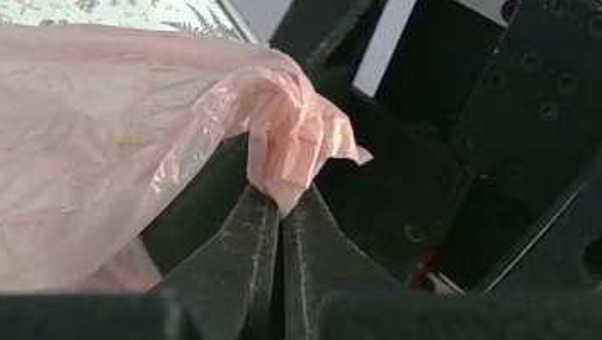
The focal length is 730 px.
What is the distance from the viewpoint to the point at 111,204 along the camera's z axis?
0.17 m

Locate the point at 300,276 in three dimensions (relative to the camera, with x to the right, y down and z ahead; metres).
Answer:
(0.000, 0.013, 0.092)

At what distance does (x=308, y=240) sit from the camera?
105mm

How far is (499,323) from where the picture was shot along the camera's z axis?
35mm

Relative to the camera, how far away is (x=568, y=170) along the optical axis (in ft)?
0.57

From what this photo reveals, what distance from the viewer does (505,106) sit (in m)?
0.18

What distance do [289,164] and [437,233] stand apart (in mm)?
79

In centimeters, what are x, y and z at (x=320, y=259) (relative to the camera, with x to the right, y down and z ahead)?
(0.3, 1.1, 9.8)

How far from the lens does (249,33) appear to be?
0.75 m

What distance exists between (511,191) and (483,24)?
0.04 metres

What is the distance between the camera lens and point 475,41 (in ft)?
0.64

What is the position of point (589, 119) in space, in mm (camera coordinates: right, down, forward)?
(66, -12, 168)

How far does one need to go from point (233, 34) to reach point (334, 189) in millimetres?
541

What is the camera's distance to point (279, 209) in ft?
0.41

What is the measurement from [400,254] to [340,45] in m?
0.06

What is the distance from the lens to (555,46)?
17.0cm

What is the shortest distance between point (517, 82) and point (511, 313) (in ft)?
0.49
